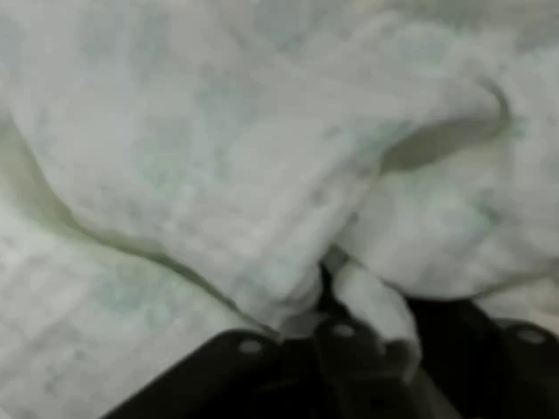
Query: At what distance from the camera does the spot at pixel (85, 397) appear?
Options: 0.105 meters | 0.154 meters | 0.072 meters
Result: 0.154 meters
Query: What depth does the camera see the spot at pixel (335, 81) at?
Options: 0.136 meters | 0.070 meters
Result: 0.136 meters
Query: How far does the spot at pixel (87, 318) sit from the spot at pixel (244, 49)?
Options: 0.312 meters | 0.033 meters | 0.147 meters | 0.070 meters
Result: 0.070 meters
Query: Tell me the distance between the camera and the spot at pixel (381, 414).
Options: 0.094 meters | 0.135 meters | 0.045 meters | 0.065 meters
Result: 0.094 meters
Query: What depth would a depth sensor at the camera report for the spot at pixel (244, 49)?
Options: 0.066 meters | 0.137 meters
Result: 0.137 meters
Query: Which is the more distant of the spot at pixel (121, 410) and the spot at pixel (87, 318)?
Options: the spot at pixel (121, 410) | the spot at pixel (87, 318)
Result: the spot at pixel (87, 318)
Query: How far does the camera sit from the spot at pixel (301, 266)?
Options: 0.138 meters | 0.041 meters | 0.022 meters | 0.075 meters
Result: 0.138 meters
